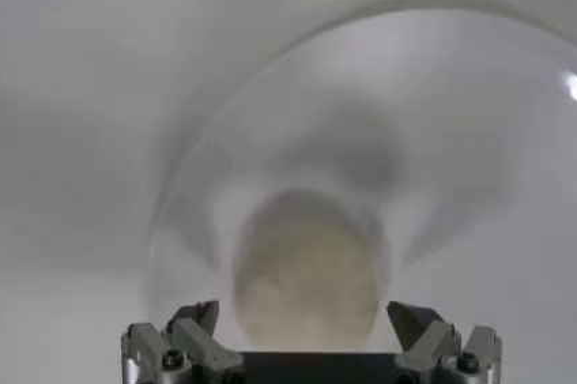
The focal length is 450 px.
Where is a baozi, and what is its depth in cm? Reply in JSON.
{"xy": [306, 273], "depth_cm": 25.8}
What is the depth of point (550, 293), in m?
0.27
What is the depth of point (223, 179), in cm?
24.5
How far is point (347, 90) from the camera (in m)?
0.25
